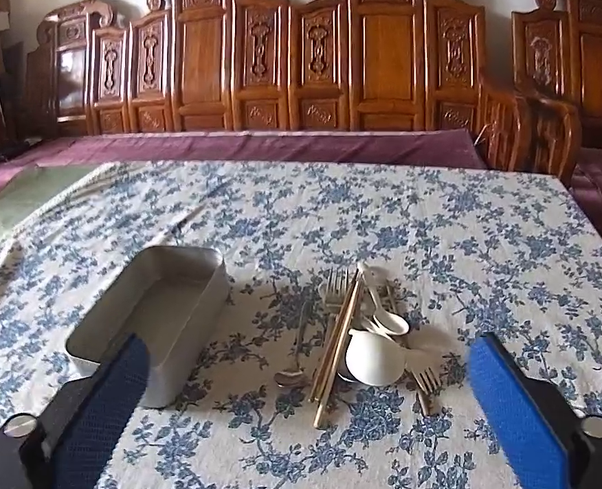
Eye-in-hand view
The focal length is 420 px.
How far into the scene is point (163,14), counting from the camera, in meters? around 1.482 m
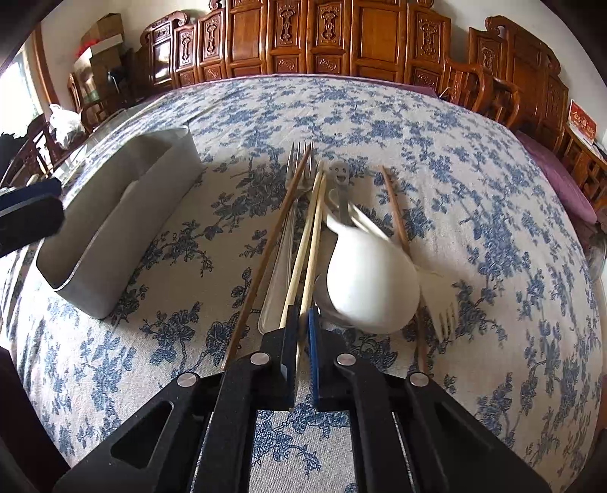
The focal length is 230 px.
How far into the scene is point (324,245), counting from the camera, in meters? around 0.171 m
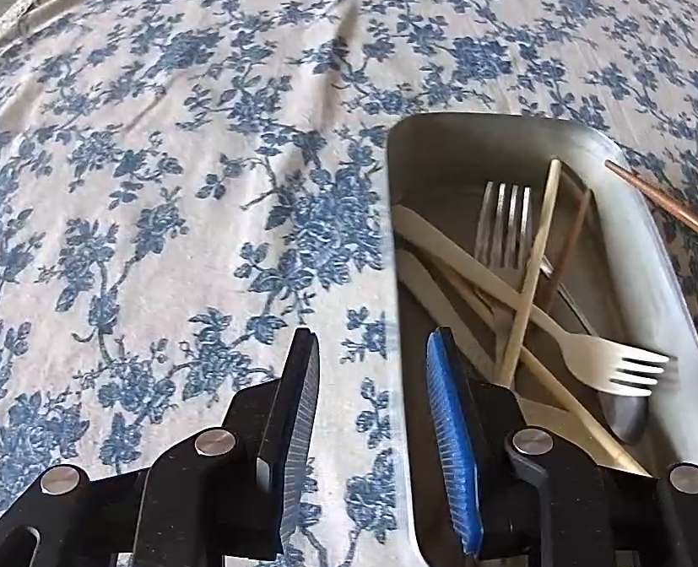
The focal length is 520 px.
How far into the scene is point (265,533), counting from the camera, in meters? around 0.073 m
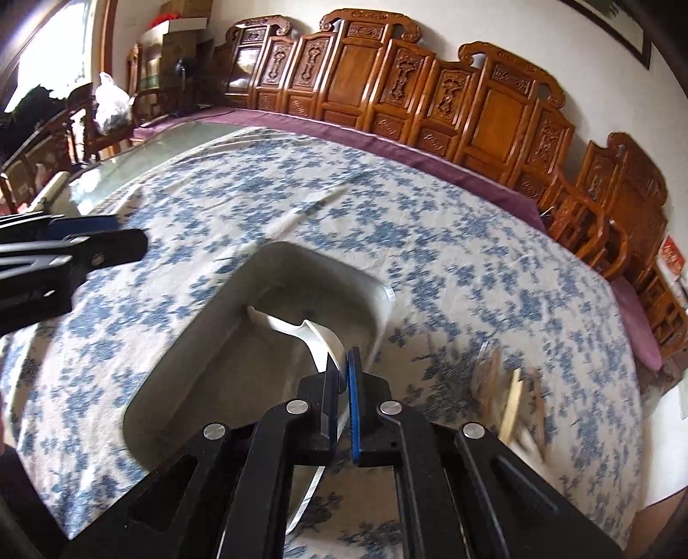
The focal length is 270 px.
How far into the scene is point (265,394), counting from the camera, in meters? around 0.190 m
